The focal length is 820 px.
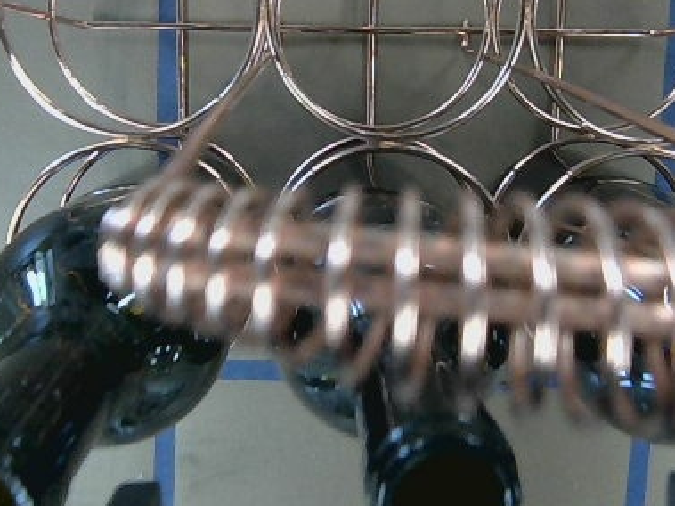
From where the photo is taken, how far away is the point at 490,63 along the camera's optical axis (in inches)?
14.81

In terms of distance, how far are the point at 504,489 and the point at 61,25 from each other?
0.31 metres

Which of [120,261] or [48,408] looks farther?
[48,408]

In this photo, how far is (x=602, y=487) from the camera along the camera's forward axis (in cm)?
42.6

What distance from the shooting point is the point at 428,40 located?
376mm

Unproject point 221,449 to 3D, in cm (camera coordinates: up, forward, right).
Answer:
(-9.7, 42.0, -5.7)

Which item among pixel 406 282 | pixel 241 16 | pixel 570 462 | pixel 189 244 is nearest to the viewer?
pixel 189 244

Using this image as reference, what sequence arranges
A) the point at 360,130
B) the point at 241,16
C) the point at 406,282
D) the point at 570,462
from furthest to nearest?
the point at 570,462 > the point at 241,16 > the point at 360,130 > the point at 406,282

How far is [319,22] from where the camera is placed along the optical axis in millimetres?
374

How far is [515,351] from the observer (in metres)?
0.14

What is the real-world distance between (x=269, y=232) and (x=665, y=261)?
7.0 centimetres

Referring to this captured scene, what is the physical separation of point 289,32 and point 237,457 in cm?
21.0

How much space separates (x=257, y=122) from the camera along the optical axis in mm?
384

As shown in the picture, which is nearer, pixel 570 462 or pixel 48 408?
pixel 48 408

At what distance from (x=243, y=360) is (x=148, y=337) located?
0.20 meters

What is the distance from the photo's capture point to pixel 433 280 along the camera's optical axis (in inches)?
4.26

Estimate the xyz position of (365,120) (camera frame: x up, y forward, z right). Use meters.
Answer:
(0.063, 0.385, 0.013)

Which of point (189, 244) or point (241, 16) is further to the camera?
point (241, 16)

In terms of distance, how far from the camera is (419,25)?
1.230 ft

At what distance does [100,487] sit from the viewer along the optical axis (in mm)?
424

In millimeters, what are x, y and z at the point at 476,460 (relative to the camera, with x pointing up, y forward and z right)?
(-36, 147, 24)

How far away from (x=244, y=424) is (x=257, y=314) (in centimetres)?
35.0

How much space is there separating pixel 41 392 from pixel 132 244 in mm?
95
